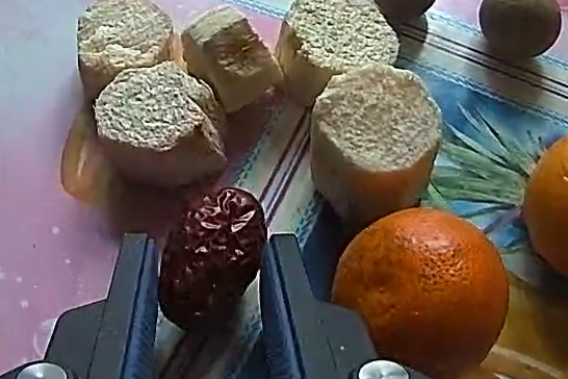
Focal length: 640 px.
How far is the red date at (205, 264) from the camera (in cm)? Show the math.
Actual size ≈ 2.9 cm
Edge pixels: (172, 321), (248, 194)
Size in the image = √((248 - 172)² + (321 - 194)²) = 148 px
Distance = focal length · actual size / size in the image = 640 · 2.9 / 148 = 12.5 cm
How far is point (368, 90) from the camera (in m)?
0.130
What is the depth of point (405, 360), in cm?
10.0
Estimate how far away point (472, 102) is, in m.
0.158
